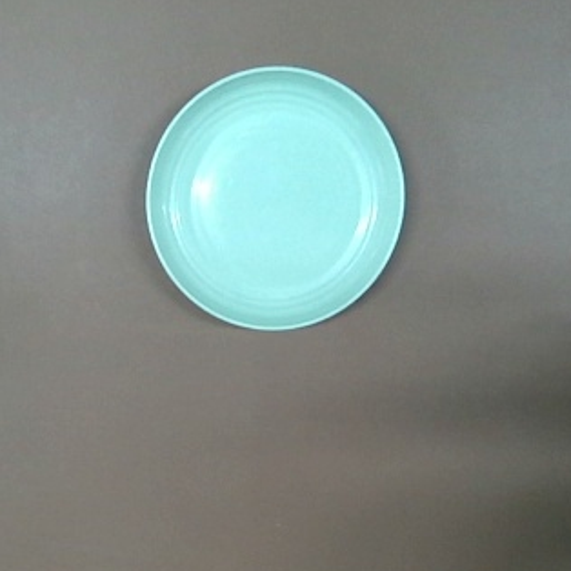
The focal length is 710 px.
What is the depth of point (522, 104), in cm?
54.3
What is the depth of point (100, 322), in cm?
59.4
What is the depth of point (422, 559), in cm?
62.7
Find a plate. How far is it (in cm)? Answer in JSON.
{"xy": [277, 175], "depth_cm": 55.6}
